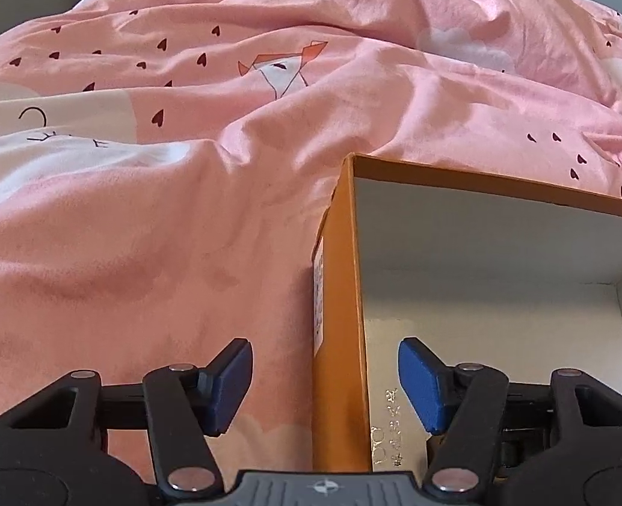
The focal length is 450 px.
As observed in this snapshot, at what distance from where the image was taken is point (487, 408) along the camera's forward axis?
0.268 feet

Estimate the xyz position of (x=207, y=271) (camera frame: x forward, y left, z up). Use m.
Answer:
(0.289, 0.068, -0.012)

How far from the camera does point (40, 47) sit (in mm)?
327

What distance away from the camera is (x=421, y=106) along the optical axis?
1.324ft

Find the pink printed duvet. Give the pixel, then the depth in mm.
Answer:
(143, 201), 246 mm

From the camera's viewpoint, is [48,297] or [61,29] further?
[61,29]

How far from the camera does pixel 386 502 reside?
56 mm

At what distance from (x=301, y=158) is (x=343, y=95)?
7.7cm

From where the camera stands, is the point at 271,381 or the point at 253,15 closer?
the point at 271,381

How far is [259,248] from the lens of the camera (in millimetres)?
316

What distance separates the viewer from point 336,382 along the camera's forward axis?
0.652 ft

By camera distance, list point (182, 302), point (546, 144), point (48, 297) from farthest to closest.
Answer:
1. point (546, 144)
2. point (182, 302)
3. point (48, 297)

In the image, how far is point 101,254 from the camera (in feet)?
0.694

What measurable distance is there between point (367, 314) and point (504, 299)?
11.8 centimetres

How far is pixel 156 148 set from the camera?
0.993 feet

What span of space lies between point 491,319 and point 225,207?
0.702 feet

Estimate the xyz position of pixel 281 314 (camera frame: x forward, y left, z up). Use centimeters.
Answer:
(28.9, 1.9, -4.0)

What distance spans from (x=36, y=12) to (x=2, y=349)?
5.050 ft
